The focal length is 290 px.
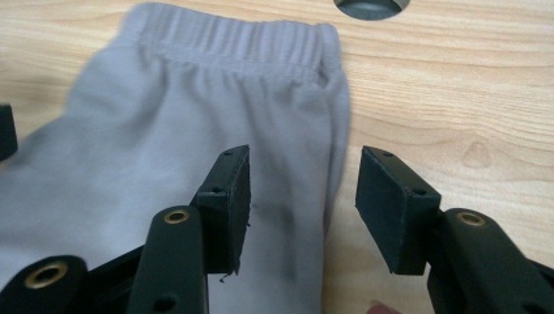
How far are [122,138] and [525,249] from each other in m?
0.194

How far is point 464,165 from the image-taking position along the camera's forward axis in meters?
0.132

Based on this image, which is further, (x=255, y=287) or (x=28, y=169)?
(x=28, y=169)

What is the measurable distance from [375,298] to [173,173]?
10.3cm

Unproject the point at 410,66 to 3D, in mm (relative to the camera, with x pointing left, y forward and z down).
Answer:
(-76, 159, -51)

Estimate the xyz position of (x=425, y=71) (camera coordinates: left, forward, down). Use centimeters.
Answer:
(-8.3, 15.7, -4.7)

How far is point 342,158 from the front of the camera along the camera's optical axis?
13.9 cm

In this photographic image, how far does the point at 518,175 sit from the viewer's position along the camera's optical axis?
0.127m

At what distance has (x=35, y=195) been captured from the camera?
13.1 cm

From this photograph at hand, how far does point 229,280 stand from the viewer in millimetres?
97

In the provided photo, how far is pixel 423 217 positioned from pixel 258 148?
82mm

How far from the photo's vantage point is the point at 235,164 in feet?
0.281

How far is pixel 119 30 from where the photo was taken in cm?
19.6

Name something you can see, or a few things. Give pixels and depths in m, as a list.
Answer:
- elastic waistband [235,41]: 0.179 m

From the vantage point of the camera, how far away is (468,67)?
154mm

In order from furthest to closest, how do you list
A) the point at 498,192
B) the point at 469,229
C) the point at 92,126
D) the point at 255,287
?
the point at 92,126
the point at 498,192
the point at 255,287
the point at 469,229

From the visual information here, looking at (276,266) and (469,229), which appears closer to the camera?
(469,229)

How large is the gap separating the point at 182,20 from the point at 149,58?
35 mm
